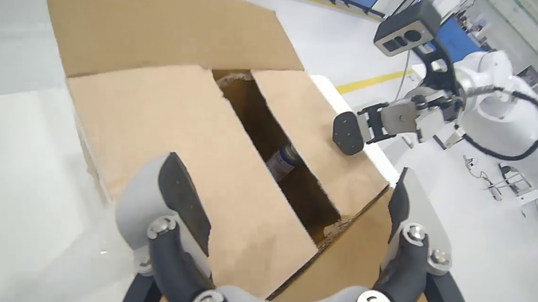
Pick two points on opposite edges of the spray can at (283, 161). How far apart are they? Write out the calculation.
True size ≈ 3.8 cm
Endpoints: (275, 152), (291, 170)
Apparent size = √((291 − 275)² + (170 − 152)²) = 24 px
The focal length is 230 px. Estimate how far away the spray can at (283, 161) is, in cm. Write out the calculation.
Depth = focal length × true size ÷ apparent size = 230 × 3.8 ÷ 24 = 36.4 cm
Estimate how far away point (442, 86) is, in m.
0.269
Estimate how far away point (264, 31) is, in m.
0.345
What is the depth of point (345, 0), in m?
3.389
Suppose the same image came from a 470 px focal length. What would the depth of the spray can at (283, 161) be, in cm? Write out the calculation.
Depth = focal length × true size ÷ apparent size = 470 × 3.8 ÷ 24 = 74.4 cm
